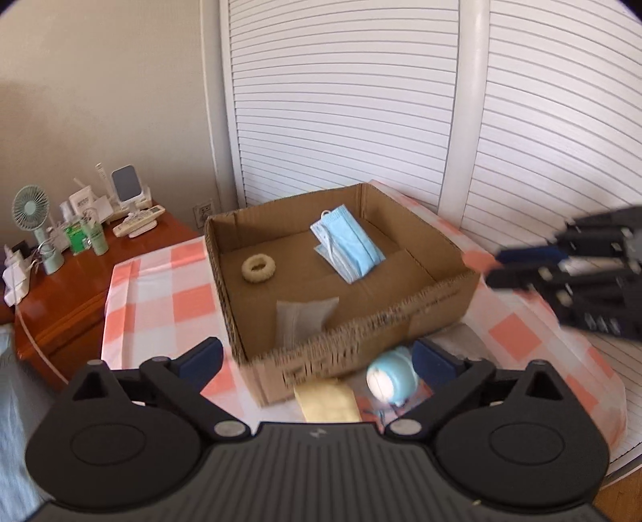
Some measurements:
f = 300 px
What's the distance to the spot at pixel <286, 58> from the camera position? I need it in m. about 0.617 meters
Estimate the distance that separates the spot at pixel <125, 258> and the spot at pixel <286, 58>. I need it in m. about 0.612 meters
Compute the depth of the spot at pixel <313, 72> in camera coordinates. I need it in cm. about 59.2 centimeters
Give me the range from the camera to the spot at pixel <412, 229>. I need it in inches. about 14.9 inches
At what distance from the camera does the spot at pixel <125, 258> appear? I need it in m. about 0.533 meters
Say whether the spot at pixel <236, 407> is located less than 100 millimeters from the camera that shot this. nope
